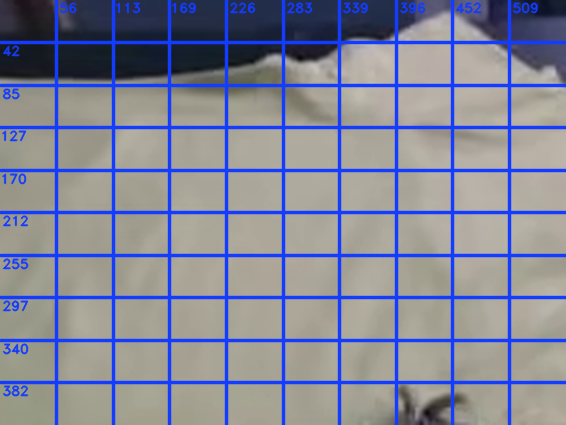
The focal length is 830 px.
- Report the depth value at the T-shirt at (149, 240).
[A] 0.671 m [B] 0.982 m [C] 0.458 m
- [C] 0.458 m
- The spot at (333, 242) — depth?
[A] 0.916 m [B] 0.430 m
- [B] 0.430 m
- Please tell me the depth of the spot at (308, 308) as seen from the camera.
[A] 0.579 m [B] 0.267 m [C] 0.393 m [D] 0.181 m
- [C] 0.393 m
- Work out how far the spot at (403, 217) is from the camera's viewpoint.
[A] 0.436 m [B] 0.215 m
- [A] 0.436 m
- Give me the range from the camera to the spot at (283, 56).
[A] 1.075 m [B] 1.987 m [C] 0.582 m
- [C] 0.582 m
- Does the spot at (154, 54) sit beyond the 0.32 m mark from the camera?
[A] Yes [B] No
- [A] Yes
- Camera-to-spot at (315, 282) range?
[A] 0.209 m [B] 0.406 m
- [B] 0.406 m
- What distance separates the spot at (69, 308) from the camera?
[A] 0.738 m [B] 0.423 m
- [B] 0.423 m
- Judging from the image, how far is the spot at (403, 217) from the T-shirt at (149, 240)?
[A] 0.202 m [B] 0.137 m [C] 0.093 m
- [B] 0.137 m
